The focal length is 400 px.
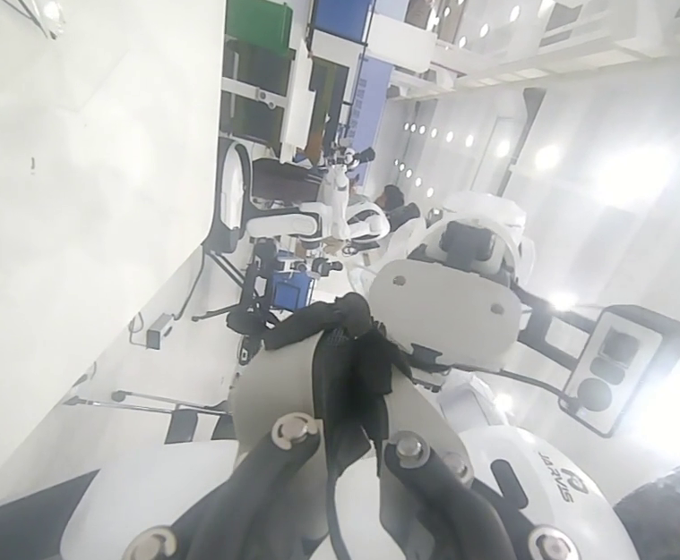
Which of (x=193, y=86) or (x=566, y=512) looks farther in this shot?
(x=193, y=86)

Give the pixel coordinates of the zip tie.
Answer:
(343, 547)

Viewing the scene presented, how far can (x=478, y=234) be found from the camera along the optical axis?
187 millimetres

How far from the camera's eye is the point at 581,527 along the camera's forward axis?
0.378 meters

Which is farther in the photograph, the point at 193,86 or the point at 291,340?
the point at 193,86

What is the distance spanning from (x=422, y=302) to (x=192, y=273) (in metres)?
3.270

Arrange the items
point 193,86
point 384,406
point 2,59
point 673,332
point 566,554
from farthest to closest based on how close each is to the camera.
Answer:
point 193,86 → point 2,59 → point 673,332 → point 384,406 → point 566,554

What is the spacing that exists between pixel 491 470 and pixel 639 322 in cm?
33.0

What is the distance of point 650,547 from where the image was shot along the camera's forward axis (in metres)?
0.448

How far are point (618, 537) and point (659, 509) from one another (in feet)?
0.447

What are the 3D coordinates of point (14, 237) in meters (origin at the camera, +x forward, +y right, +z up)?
(0.317, -0.236, 0.025)

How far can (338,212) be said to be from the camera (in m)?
2.804

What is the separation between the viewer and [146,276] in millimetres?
567

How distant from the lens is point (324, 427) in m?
0.098

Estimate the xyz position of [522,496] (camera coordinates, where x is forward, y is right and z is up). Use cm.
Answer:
(40.1, 20.6, -24.6)

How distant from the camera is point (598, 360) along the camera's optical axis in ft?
0.655

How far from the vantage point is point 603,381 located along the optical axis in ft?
0.645
